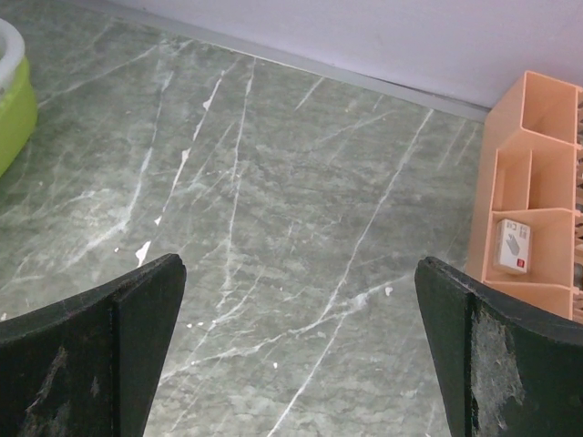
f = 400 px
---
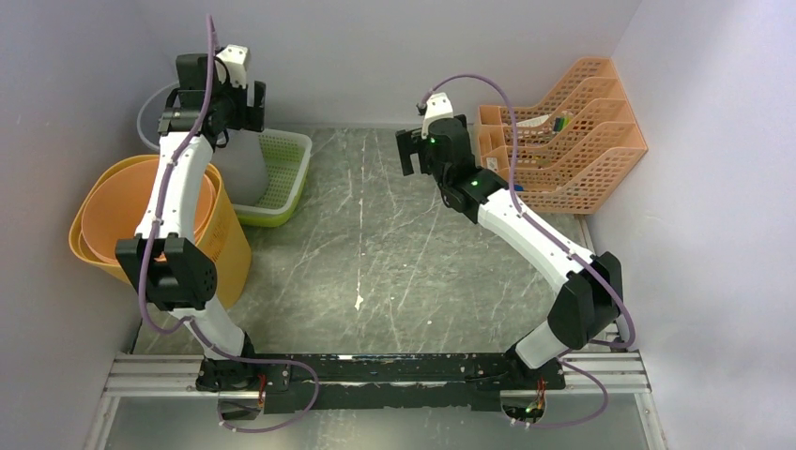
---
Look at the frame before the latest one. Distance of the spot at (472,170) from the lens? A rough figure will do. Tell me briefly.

Maybe 482 mm.

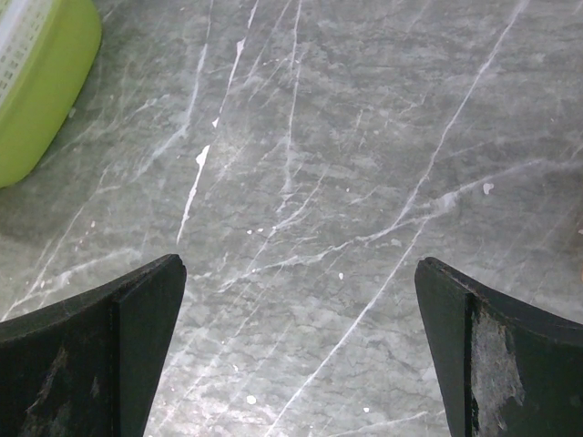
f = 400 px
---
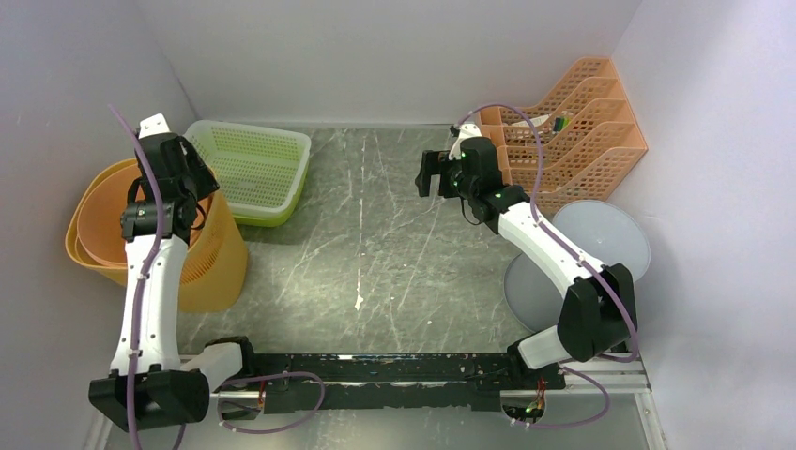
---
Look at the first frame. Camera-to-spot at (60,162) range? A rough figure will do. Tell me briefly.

Roughly 448 mm from the viewpoint.

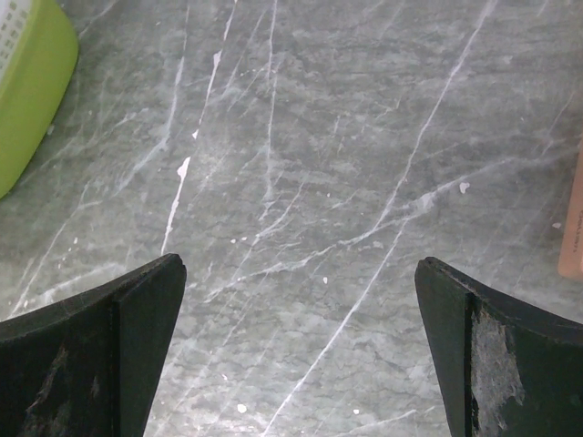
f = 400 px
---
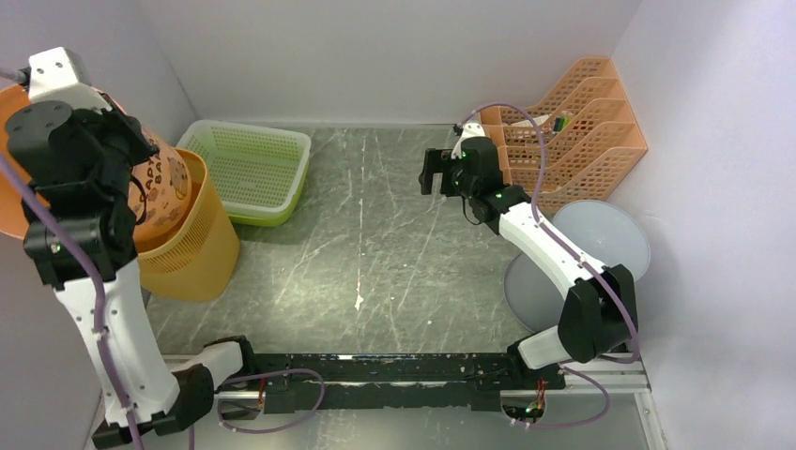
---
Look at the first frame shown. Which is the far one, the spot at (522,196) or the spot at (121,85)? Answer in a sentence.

The more distant is the spot at (121,85).

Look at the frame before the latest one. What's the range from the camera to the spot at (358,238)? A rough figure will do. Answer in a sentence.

It's about 340 mm away.

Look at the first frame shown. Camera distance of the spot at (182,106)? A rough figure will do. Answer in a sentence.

I'd estimate 484 mm.

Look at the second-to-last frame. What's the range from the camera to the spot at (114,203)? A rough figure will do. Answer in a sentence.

The depth is 412 mm.

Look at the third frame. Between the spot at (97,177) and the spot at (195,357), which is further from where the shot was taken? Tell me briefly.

The spot at (97,177), I'd say.

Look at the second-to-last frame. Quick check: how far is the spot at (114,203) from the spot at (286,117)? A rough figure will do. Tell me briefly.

About 196 mm apart.

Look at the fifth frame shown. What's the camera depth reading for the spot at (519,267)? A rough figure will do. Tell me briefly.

Close to 302 mm.

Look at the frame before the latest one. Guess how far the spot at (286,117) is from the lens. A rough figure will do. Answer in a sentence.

It's about 378 mm away.

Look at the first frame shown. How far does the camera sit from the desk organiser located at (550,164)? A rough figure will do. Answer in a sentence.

It's about 427 mm away.

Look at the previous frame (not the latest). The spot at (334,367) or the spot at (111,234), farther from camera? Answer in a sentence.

That's the spot at (111,234).

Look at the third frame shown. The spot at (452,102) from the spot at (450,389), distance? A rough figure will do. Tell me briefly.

Just about 282 mm.

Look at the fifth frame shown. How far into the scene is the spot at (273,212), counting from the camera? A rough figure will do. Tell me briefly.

Estimated at 364 mm.

